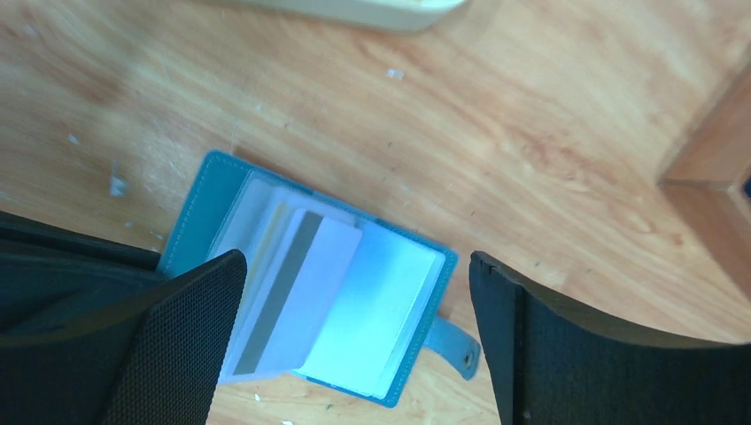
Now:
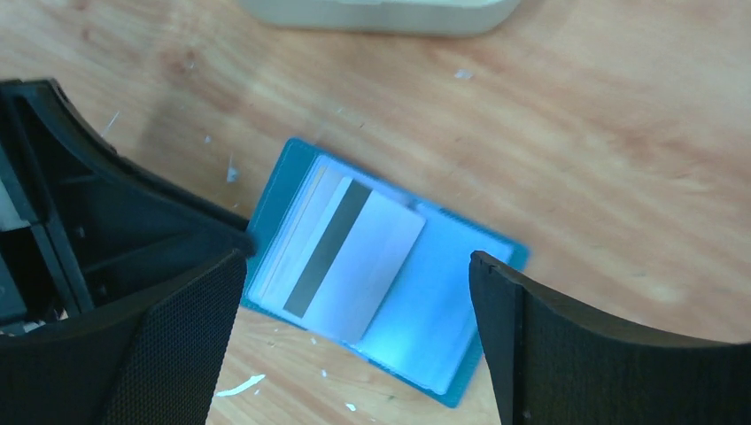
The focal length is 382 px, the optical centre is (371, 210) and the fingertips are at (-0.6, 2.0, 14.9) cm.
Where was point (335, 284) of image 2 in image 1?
[289, 317]
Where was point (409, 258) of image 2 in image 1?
[348, 272]
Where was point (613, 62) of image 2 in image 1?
[526, 72]
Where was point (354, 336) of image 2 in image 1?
[299, 362]
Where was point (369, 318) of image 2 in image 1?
[312, 340]
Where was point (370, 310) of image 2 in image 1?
[310, 331]
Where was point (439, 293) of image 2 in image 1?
[377, 304]
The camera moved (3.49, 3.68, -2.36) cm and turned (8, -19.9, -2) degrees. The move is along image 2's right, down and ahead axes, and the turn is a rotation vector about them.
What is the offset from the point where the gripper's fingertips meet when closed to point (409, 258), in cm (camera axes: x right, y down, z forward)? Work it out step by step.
Same point in image 1: (348, 272)
Lens distortion: small
With the camera's turn undone = (348, 272) rotated by (-8, 19.9, 2) degrees = (482, 334)
Shift in y = 334 − 258 = 76 px
Pixels from centre = 334 − 210 = 124 px
Depth = (focal length × move down − pixels from centre × move ahead) ÷ shift = (382 × 3.68 − 124 × (-2.36)) ÷ 76 = (1405.76 − (-292.64)) ÷ 76 = 1698.4 ÷ 76 = 22.3 cm
Right of the camera = (x − centre x) × depth ÷ focal length = (409 − 371) × 22.3 ÷ 382 = 2.2 cm
Down from the camera = (y − centre y) × depth ÷ focal length = (258 − 210) × 22.3 ÷ 382 = 2.8 cm
Offset = (right, down, depth) − fingertips = (2.2, 2.8, 22.3) − (-0.6, 2.0, 14.9) = (2.8, 0.8, 7.4) cm
Between the fingers? no
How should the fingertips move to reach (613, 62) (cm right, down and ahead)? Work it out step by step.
Same point in image 1: (526, 72)
Lens distortion: small
With the camera's turn undone = (526, 72) rotated by (-8, 19.9, 2) degrees = (707, 114)
Shift in x = 707 − 613 = 94 px
Pixels from centre = 707 − 371 = 336 px
Depth = (focal length × move right − pixels from centre × move ahead) ÷ shift = (382 × 3.49 − 336 × (-2.36)) ÷ 94 = (1333.18 − (-792.96)) ÷ 94 = 2126.14 ÷ 94 = 22.6 cm
Right of the camera ≈ 14.5 cm
Down from the camera ≈ -8.9 cm
Offset = (right, down, depth) − fingertips = (14.5, -8.9, 22.6) − (-0.6, 2.0, 14.9) = (15.1, -10.9, 7.7) cm
Between the fingers? no
